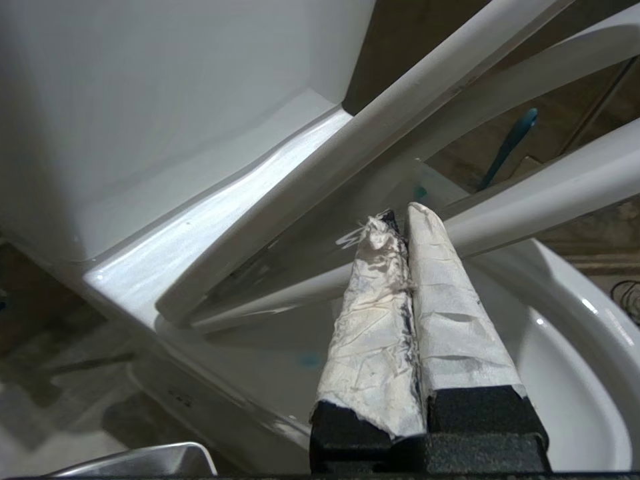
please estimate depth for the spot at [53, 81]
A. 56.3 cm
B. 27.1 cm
B

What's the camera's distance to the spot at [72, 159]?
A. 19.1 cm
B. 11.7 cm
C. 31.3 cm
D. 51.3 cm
C

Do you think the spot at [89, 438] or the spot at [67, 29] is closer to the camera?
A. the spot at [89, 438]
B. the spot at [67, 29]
B

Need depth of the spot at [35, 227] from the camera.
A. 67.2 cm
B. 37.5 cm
B

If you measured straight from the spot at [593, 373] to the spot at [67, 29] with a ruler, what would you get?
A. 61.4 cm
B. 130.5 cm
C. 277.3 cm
A

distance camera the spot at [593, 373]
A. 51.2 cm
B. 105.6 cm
A

